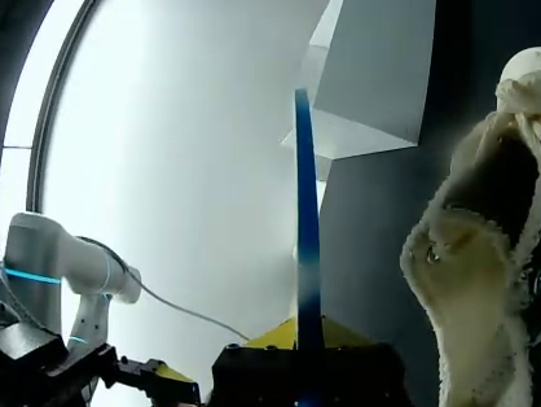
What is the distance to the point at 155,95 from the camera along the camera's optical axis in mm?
1440

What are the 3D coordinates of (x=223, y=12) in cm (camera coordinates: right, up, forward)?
(-34.0, 118.7, 138.3)

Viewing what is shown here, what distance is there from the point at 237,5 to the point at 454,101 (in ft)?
5.46

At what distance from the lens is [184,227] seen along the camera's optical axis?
154.6 cm

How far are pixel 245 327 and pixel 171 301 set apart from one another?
50.9cm

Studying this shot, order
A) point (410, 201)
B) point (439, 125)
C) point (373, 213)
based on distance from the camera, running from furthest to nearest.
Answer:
point (373, 213) → point (410, 201) → point (439, 125)

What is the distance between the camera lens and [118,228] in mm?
1514

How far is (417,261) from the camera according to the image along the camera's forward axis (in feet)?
0.38

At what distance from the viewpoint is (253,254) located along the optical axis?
1.59 meters

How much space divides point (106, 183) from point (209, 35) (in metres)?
1.07

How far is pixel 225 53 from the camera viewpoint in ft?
4.69

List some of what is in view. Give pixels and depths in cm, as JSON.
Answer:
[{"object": "insole", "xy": [306, 250], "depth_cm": 10.2}, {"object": "white shoe", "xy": [529, 266], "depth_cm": 5.4}]

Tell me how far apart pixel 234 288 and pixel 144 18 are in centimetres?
186.8

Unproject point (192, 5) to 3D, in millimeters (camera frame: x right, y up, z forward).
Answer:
(-552, 1261, 1362)

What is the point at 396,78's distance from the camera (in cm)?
28.8

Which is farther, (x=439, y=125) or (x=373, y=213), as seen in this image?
(x=373, y=213)

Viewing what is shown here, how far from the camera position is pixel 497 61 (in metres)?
0.17

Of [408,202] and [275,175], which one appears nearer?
[408,202]
